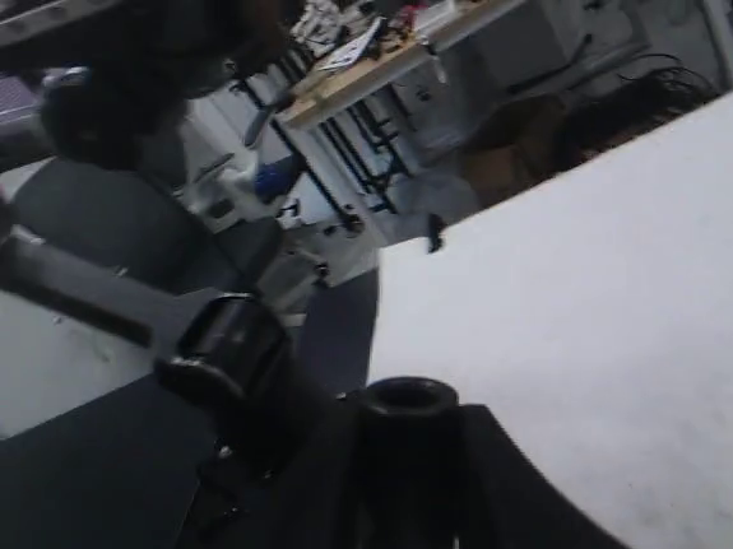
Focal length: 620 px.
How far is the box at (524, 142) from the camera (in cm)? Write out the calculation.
Real span ≈ 35.2 cm
Opposite edges: (463, 173), (559, 125)
Apparent span = √((559 - 463)² + (173 - 125)²) = 107 px
Depth = focal length · real span / apparent span = 620 · 35.2 / 107 = 204.0 cm
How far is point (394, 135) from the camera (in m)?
3.20
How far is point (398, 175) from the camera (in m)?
3.00
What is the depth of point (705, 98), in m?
1.84
